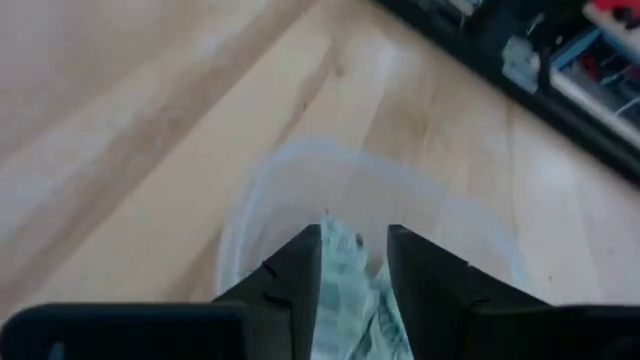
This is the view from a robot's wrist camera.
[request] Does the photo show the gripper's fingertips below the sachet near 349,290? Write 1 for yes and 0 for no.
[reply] 0
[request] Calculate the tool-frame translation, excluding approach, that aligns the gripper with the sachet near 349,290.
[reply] 0.3cm to the right / 5.0cm down
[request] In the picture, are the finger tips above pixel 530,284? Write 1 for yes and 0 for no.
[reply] 1
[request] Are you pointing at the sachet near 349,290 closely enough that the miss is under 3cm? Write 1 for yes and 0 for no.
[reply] 0
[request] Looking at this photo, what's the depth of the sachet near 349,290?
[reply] 15.9cm
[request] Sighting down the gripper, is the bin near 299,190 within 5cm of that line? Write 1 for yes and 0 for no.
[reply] 1
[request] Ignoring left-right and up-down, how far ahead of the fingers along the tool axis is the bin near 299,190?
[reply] 7.6cm
